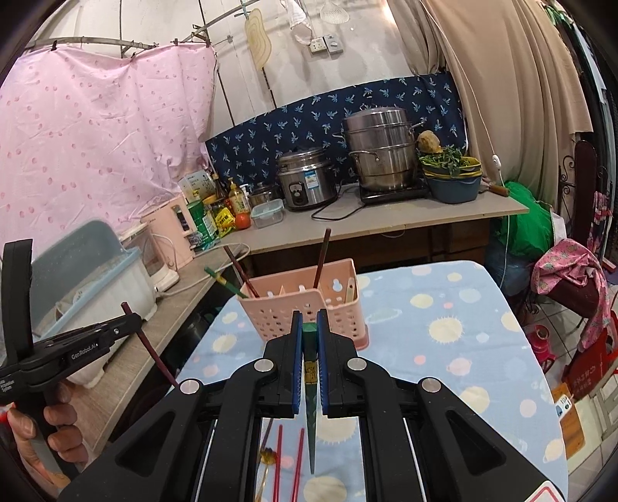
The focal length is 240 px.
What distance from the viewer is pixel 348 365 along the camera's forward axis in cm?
7.7

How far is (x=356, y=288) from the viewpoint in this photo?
0.37 metres

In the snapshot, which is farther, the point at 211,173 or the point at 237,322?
the point at 211,173

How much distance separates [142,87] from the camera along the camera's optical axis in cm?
72.0

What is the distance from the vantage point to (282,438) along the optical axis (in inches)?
10.69

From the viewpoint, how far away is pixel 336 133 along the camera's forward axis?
110.7 centimetres

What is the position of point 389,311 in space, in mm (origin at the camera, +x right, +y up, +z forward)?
(153, -102, 441)

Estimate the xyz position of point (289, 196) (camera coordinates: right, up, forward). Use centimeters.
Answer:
(-9.4, 28.0, 103.7)

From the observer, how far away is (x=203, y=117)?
1.12 meters

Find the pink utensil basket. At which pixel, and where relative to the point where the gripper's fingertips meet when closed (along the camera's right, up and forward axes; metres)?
(279,308), offset (-0.048, -0.037, 0.223)

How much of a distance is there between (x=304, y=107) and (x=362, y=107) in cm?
29.7

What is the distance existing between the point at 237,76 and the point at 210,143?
18.11 inches

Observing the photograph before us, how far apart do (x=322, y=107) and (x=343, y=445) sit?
1.29 m

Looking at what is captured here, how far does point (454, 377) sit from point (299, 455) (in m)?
0.24

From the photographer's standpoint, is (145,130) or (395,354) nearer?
(395,354)

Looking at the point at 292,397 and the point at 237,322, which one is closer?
the point at 292,397

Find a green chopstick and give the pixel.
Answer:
(311, 393)

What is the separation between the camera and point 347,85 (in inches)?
41.28

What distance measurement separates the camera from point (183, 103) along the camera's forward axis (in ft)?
3.08
